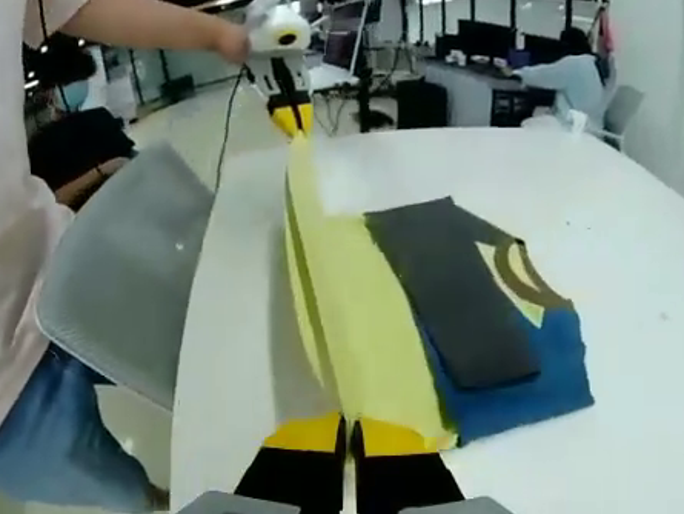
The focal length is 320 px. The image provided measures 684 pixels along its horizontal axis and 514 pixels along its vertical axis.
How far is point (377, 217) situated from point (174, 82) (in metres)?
7.200

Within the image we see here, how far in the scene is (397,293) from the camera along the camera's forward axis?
1.173ft

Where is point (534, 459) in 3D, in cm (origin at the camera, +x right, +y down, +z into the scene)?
(16.1, 16.8, 19.9)

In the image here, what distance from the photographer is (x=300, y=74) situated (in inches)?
15.27

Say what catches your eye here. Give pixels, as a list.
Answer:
- table [664, 391]

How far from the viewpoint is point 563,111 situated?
5.273 feet

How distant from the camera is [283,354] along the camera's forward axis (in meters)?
0.310

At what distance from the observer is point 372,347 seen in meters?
0.301

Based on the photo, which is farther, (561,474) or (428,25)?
(428,25)

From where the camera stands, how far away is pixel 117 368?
23.8 cm

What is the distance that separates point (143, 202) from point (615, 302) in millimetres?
669

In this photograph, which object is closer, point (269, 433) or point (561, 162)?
point (269, 433)

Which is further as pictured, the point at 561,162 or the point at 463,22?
the point at 463,22

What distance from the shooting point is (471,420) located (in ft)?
0.760

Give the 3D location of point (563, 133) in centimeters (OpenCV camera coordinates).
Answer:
(72.7, -41.6, 83.8)

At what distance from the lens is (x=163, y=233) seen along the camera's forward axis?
41.8cm

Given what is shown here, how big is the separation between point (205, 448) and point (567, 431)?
32.6 cm

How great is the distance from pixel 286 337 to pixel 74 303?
8.74 inches
